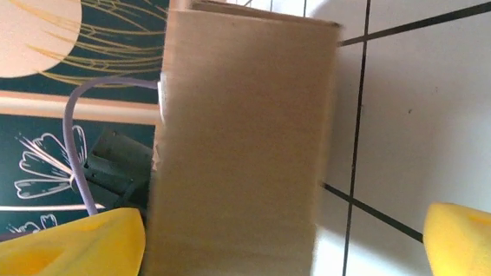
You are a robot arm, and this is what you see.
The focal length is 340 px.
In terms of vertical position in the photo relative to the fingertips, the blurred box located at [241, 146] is further up.
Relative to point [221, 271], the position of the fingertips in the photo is higher.
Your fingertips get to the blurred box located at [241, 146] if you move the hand 0.012 m left, 0.014 m up and 0.016 m forward.
